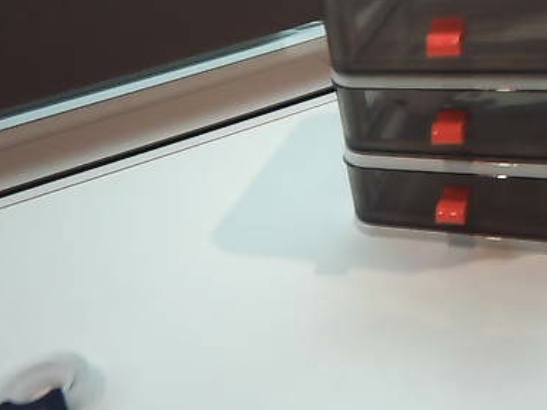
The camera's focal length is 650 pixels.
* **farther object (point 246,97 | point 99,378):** point 246,97
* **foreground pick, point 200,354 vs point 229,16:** point 200,354
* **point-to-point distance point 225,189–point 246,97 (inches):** 6.1
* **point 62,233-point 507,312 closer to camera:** point 507,312
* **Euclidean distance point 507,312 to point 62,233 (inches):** 11.7
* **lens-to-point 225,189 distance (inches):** 18.6
